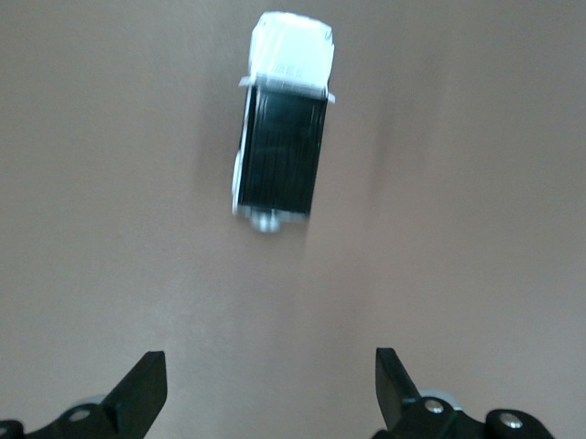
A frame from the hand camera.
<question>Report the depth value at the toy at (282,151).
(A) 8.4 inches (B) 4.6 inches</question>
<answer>A</answer>
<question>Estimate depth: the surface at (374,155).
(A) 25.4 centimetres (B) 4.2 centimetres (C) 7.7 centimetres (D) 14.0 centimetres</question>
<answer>A</answer>
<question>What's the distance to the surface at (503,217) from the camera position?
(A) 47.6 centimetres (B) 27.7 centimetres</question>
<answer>B</answer>
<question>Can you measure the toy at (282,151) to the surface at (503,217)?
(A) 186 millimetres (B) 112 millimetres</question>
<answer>A</answer>
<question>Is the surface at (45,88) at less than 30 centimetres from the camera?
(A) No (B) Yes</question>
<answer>B</answer>
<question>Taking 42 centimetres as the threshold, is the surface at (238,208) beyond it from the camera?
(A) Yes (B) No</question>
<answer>B</answer>
